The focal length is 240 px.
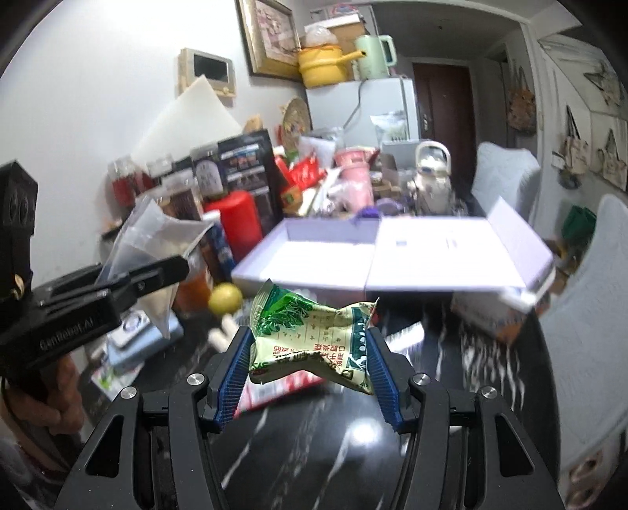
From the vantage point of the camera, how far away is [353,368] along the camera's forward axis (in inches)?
4.14

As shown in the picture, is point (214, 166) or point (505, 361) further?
point (214, 166)

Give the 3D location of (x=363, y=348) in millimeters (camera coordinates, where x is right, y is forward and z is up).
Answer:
(26, 110, -39)

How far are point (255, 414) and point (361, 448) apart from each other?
12.5cm

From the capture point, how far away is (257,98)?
29.86 inches

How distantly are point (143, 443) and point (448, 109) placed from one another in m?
4.147

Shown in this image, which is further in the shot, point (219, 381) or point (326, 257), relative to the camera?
point (326, 257)

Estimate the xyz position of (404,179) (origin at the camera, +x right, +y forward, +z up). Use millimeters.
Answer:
(270, 616, 250)

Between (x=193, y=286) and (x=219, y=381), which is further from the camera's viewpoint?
(x=193, y=286)

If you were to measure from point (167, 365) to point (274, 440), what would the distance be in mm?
213

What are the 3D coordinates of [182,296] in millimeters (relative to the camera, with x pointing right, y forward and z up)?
(-216, 370, -49)

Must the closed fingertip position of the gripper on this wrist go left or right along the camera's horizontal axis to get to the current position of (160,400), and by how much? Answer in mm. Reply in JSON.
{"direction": "left", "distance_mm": 53}

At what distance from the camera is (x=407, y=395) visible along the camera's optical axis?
2.56 inches

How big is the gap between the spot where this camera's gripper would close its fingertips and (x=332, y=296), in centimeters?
20.7

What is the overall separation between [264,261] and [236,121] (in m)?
0.504

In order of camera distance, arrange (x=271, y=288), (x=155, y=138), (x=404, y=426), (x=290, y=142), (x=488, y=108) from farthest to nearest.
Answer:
(x=488, y=108)
(x=290, y=142)
(x=155, y=138)
(x=271, y=288)
(x=404, y=426)

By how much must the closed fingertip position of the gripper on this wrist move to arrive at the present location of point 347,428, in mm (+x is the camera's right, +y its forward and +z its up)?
(39, 81, -131)

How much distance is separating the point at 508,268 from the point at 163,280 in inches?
15.19

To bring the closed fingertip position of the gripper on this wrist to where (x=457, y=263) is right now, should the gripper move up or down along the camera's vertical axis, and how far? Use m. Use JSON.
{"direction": "up", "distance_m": 0.043}

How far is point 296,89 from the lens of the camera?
1.008m

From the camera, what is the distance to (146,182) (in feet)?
1.377

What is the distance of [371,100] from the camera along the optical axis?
873 millimetres

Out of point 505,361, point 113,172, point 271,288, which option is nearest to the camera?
point 271,288

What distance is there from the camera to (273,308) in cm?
12.3

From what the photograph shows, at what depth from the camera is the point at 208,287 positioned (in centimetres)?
39.3

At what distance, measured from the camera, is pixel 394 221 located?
44.6 centimetres

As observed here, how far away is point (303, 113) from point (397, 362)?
0.929 metres
